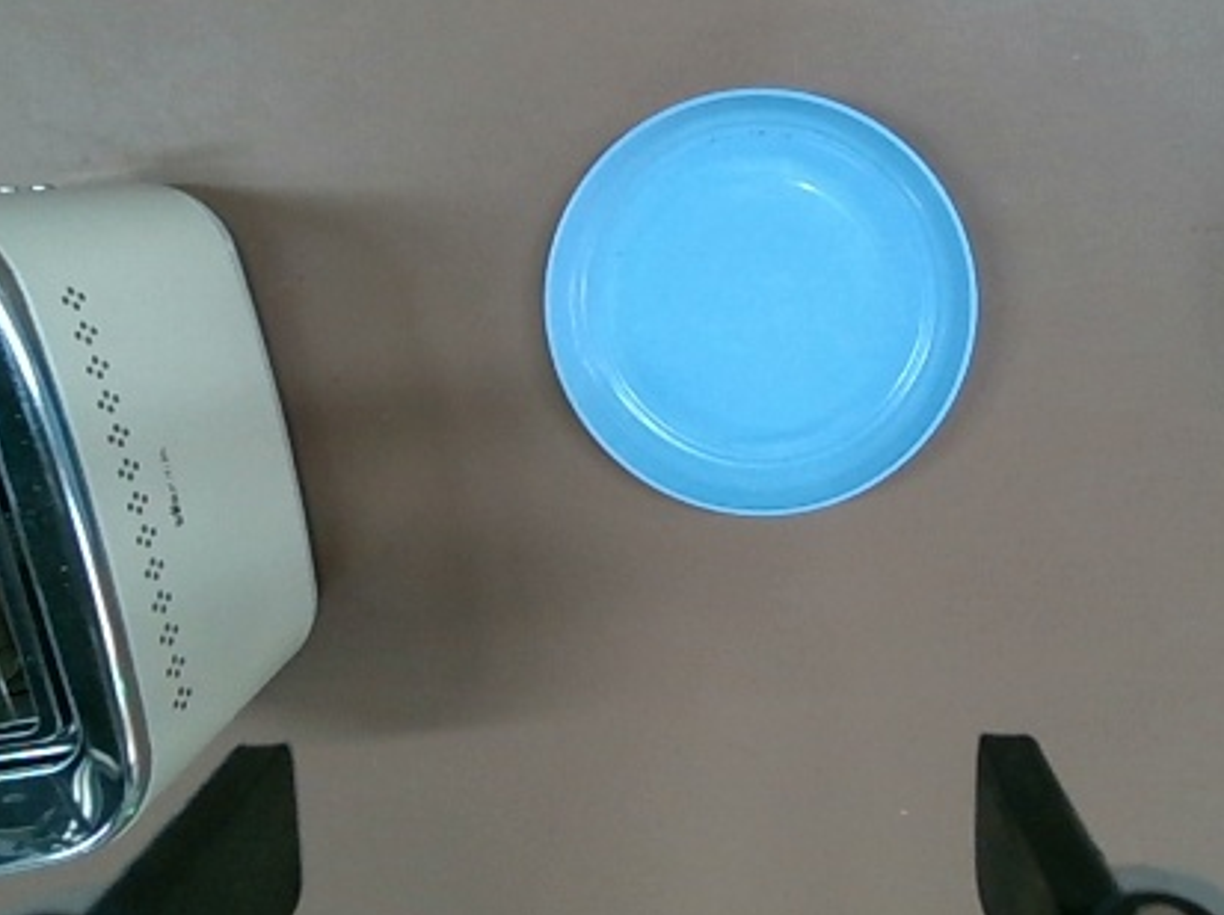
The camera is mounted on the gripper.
Query: With the toaster as reference, answer right or left: where is the blue plate at (763, 285) in the image?
Result: right
Query: Is the width of the blue plate at (763, 285) over 10 centimeters?
Result: Yes
